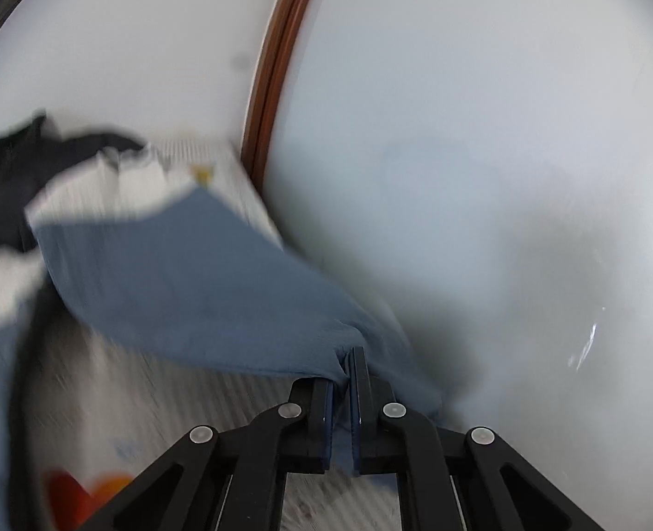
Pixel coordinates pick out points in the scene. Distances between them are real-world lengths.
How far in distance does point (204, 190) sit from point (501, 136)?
1.062 ft

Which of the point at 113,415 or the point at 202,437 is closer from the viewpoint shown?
the point at 202,437

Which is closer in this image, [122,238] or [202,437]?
[202,437]

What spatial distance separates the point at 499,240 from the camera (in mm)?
185

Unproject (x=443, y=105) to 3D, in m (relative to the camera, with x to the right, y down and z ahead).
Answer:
(0.099, -0.140, 0.205)

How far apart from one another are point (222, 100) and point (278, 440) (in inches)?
23.90

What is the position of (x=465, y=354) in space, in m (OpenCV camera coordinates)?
(0.122, 0.077, 0.222)

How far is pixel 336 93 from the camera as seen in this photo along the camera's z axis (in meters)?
0.336

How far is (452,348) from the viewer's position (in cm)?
23.3

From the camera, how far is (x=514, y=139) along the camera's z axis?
0.526 feet

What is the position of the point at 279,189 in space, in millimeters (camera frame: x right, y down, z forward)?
(-89, -143, 520)

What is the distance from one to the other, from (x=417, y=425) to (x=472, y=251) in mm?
178

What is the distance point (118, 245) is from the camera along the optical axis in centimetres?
21.2

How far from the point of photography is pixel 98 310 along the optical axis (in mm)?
165

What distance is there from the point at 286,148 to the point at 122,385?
1.462 feet

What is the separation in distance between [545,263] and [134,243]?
33.9cm

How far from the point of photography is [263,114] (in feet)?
1.687

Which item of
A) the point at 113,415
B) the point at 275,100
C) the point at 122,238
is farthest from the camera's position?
the point at 275,100

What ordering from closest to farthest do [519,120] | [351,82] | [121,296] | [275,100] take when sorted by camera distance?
[519,120] → [121,296] → [351,82] → [275,100]

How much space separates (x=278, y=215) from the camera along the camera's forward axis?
1.746ft

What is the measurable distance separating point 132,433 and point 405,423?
0.542 feet

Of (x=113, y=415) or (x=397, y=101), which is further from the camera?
(x=397, y=101)

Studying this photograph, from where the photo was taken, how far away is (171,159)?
1.358ft
